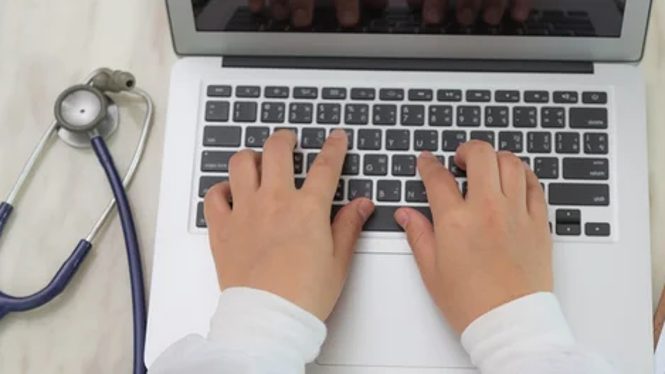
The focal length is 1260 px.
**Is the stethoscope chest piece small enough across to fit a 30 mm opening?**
no

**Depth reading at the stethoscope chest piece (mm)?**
858

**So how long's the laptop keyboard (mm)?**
273

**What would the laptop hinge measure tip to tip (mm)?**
252

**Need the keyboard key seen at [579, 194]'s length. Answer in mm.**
40

